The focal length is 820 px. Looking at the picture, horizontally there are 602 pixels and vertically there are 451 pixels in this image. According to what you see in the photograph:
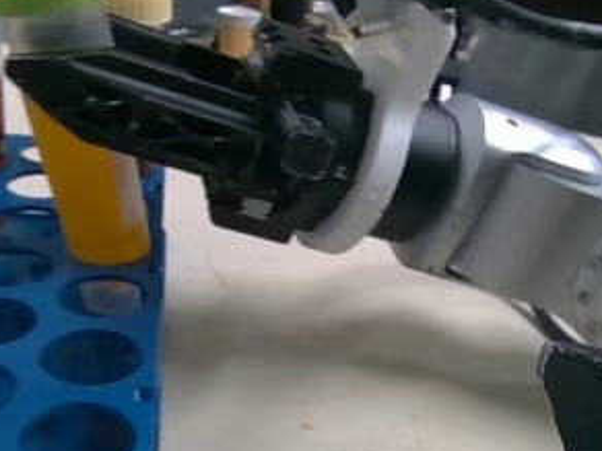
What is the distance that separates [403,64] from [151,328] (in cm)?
10.6

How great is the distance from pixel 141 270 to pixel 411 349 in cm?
11.8

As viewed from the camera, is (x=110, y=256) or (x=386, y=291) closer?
(x=110, y=256)

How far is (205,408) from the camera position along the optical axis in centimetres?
27.4

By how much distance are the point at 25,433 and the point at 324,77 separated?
13.6 centimetres

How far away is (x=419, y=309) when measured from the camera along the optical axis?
35.5cm

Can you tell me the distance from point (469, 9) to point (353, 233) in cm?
7.8

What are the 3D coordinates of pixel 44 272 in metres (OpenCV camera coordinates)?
(-0.085, 0.015, 0.264)

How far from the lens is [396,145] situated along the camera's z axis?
0.26 meters

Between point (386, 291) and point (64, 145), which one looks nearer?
point (64, 145)

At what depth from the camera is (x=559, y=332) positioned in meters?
0.34

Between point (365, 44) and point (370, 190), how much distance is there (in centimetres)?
4.4

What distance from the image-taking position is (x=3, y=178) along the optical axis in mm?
323

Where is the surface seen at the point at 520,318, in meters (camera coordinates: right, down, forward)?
(0.091, 0.040, 0.358)

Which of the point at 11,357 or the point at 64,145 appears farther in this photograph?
the point at 64,145

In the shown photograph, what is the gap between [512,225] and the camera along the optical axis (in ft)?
0.92

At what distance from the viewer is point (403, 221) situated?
0.28 meters

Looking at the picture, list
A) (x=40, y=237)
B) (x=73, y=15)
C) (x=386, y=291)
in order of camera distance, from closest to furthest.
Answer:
(x=73, y=15)
(x=40, y=237)
(x=386, y=291)

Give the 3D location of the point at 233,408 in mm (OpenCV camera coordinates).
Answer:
(-23, 63, 276)

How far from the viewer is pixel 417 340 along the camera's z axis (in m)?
0.33

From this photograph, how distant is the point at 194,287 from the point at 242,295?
0.02m

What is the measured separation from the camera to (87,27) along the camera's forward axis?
23.4cm

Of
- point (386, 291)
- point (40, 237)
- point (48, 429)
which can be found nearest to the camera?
point (48, 429)
